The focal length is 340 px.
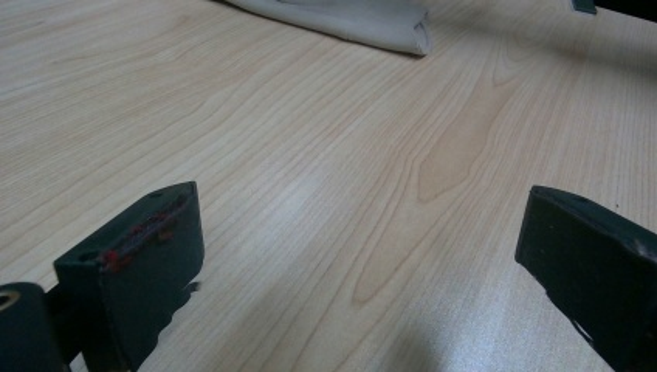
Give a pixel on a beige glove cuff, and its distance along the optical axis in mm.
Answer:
(364, 20), 257 mm

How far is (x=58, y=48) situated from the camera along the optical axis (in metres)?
0.214

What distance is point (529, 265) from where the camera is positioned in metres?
0.086

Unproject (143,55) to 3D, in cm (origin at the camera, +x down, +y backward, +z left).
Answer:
(-8.6, -21.8, 12.1)

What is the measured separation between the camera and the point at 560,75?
0.249m

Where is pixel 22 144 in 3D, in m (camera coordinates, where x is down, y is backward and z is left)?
(-0.020, -0.158, 0.145)

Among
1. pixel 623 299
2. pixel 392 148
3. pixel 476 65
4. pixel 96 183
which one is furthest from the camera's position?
pixel 476 65

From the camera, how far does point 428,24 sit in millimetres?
287

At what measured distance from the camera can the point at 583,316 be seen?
0.071m

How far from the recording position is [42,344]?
0.049 m

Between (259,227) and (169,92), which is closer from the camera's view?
(259,227)

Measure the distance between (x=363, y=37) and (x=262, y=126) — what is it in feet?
0.401

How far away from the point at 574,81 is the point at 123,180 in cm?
29.7

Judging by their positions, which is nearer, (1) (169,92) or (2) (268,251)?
(2) (268,251)

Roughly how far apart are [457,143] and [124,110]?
18.2 cm

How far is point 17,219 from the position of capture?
13.1 centimetres

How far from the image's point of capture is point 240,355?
107 millimetres

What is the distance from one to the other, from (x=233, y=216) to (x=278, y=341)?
55mm
